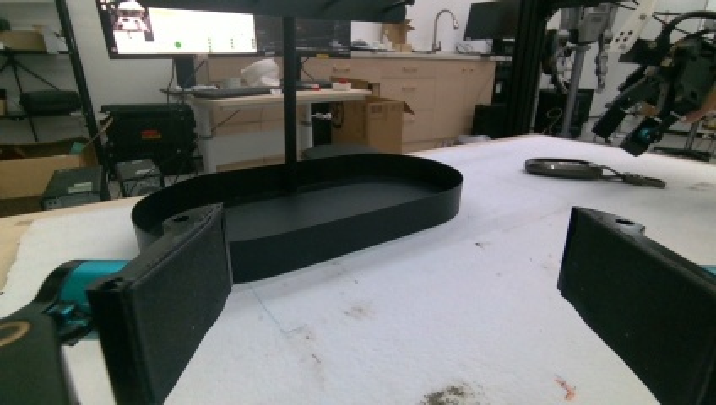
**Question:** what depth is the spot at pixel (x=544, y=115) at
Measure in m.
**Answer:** 3.383

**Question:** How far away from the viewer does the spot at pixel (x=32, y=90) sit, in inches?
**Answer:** 93.1

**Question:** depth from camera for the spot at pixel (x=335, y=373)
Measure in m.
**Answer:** 0.170

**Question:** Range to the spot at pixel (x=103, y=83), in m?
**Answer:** 2.467

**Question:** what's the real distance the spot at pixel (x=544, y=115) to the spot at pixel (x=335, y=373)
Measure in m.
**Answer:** 3.759

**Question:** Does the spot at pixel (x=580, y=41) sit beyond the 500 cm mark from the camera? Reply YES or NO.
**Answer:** NO.

